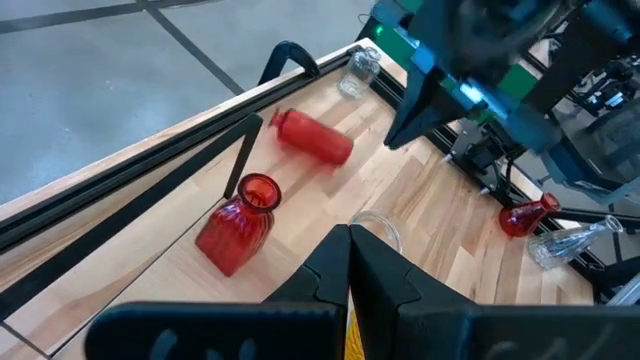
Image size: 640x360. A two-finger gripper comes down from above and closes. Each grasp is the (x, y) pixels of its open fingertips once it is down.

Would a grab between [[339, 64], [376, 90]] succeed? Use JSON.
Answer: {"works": false, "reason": "misses"}

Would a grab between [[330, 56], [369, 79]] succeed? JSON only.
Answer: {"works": false, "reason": "finger_hits_object"}

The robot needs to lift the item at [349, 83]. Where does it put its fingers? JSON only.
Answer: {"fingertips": [[343, 57], [381, 80]]}

